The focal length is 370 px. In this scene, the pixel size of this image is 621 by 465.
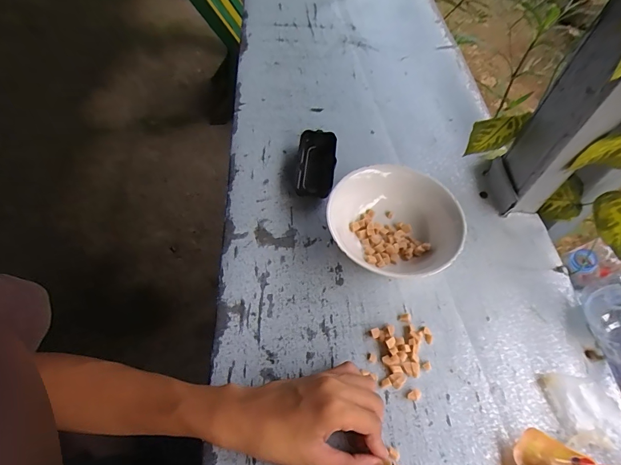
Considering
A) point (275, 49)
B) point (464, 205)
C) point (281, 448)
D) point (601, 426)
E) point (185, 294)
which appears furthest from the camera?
point (185, 294)

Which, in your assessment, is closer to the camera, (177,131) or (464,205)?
(464,205)

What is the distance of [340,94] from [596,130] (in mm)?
373

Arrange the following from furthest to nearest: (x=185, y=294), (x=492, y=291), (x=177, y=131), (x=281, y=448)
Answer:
(x=177, y=131), (x=185, y=294), (x=492, y=291), (x=281, y=448)

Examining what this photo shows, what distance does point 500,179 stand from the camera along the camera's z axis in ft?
1.68

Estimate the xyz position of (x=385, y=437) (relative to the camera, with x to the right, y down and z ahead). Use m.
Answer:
(0.070, 0.191, 0.346)

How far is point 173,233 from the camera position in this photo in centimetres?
130.6

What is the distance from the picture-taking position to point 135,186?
4.527 ft

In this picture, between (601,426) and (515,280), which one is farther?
(515,280)

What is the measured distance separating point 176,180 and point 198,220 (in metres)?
0.20

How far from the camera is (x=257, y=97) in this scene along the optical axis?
1.984 feet

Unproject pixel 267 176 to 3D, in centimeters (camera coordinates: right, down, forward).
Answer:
(-5.9, -7.7, 51.7)

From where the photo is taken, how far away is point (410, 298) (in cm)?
42.7

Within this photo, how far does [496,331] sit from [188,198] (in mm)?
1197

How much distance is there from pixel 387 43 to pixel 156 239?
3.183 feet

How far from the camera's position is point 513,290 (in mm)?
435

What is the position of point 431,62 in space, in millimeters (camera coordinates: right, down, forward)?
(223, -314, 687)

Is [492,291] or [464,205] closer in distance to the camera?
[492,291]

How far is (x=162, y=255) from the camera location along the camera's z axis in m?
1.27

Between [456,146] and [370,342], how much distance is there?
347 mm

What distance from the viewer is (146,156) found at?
4.774 ft

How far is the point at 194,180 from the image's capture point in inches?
55.72

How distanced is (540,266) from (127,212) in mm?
1275
